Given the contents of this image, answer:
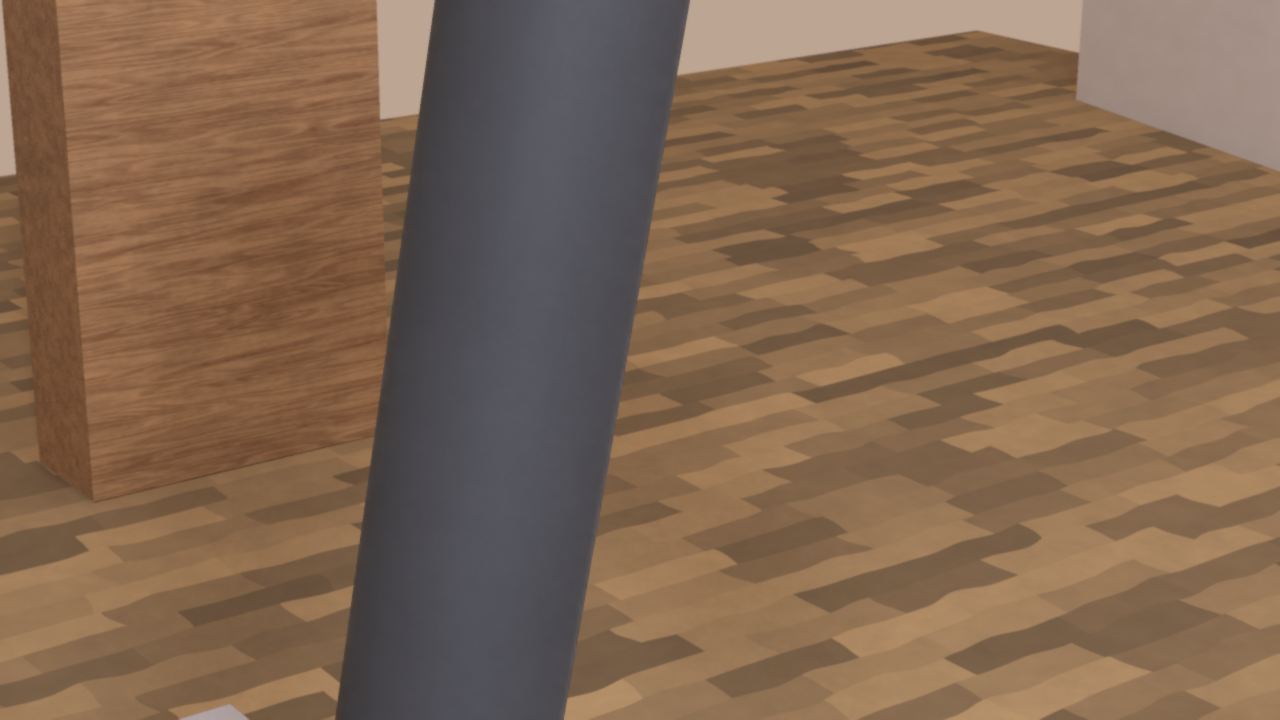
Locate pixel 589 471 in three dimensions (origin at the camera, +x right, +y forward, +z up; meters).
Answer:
(-0.014, 0.654, -0.031)

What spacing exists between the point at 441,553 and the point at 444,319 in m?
0.068

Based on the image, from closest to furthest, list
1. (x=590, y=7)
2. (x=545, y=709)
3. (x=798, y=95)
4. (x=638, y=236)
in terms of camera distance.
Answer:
(x=590, y=7), (x=638, y=236), (x=545, y=709), (x=798, y=95)

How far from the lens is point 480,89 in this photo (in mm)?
607

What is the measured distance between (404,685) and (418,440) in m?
0.074

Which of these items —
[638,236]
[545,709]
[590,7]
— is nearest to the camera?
[590,7]

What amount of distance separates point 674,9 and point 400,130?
15.981ft

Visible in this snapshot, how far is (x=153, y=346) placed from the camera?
3253 millimetres

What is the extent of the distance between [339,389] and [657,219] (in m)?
1.375

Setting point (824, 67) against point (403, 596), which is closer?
point (403, 596)

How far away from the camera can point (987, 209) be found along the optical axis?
188.78 inches

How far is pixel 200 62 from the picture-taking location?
3181 millimetres

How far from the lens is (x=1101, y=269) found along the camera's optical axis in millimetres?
4389

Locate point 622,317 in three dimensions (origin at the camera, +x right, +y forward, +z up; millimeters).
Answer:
(-5, 641, 12)

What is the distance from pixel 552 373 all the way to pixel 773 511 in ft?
8.660

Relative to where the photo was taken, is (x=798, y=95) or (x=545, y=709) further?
(x=798, y=95)

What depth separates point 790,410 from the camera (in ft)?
11.955

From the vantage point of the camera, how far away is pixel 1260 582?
303.6cm

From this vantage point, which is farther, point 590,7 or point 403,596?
point 403,596

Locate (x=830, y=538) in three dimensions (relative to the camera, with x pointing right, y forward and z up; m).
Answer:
(0.259, 3.164, -0.243)

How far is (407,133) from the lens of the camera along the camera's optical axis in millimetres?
5401

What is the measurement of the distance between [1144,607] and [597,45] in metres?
2.482

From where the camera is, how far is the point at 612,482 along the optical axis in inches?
131.99
